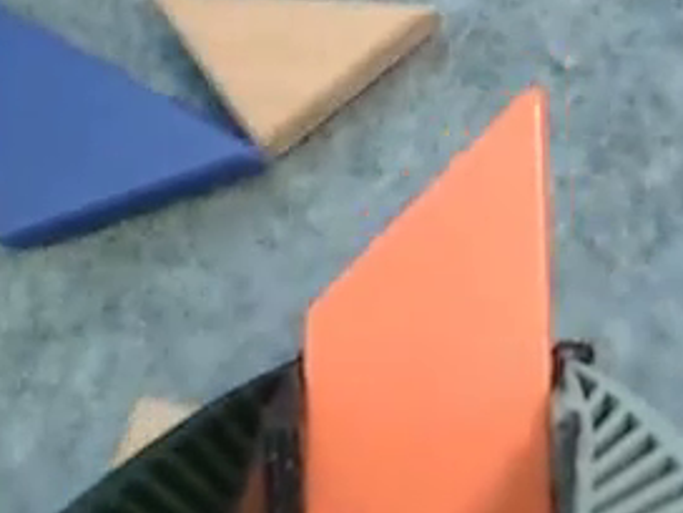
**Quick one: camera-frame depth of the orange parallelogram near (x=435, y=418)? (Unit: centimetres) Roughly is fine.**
12

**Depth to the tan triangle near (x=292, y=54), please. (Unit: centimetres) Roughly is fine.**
17

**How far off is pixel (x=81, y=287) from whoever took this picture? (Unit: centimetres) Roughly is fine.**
19

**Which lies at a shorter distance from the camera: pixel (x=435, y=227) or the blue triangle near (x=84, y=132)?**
pixel (x=435, y=227)

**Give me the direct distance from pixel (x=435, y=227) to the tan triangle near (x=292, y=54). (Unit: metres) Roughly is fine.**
0.06

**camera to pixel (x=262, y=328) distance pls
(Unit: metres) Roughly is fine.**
0.18

